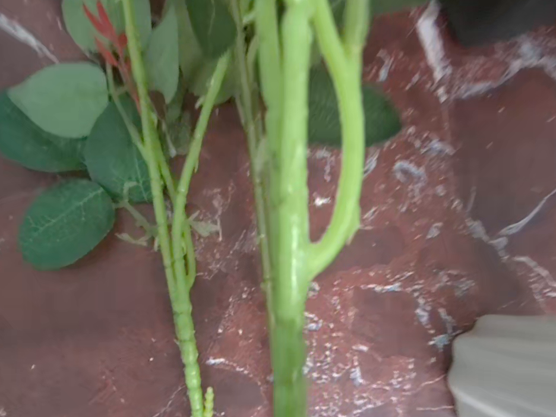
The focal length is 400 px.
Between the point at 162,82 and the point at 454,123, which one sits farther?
the point at 454,123

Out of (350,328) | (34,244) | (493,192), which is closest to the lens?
(34,244)

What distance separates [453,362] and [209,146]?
15.0 cm

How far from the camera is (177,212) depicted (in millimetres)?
165

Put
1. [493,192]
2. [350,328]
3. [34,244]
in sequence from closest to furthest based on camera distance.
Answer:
[34,244] → [350,328] → [493,192]

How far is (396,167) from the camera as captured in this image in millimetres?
201

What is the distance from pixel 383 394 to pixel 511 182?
12.4 centimetres

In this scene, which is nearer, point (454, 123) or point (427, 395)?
point (427, 395)

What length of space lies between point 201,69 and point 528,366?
0.168m

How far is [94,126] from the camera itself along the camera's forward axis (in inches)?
6.58

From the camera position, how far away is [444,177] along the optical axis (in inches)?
8.04

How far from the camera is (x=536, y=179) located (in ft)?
0.699

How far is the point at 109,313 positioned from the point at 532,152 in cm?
22.6

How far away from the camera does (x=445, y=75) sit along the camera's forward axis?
21.5 centimetres

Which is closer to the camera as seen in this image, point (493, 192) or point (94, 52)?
point (94, 52)

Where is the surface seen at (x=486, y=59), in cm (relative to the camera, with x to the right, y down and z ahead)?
(11.6, -7.7, 22.1)

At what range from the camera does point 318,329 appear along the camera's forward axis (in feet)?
0.591

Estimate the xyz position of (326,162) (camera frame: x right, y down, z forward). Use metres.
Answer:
(0.024, -0.020, 0.195)

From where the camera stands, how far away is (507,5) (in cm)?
18.3

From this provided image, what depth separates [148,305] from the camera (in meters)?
0.170

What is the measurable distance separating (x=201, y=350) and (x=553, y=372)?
5.19 inches

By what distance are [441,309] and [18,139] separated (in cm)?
20.2

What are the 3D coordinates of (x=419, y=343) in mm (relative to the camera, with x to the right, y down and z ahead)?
(68, 61, 187)
